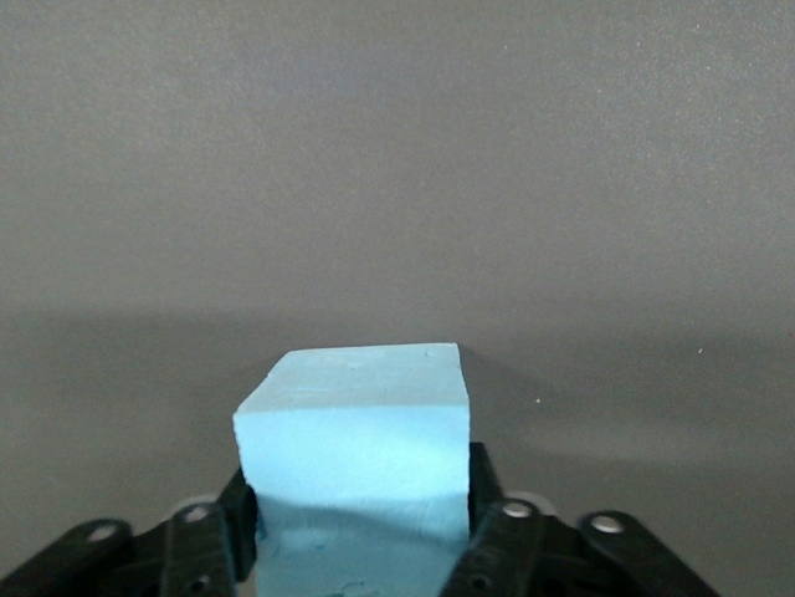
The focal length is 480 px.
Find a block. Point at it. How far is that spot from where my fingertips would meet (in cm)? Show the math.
Where the fingertips would meet: at (371, 486), depth ~ 16.4 cm
Block: at (352, 434), depth ~ 12.5 cm
Ahead = object depth - fingertip depth = 12.5 - 16.4 = -3.9 cm
Right of the fingertips ~ -0.2 cm
Down from the fingertips ~ -2.8 cm
Straight-line distance = sqrt(ahead**2 + right**2 + down**2) = sqrt((-3.9)**2 + (-0.2)**2 + (-2.8)**2) = 4.8 cm
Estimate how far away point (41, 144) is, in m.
0.167
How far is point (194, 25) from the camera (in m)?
0.159
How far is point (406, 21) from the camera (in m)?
0.156
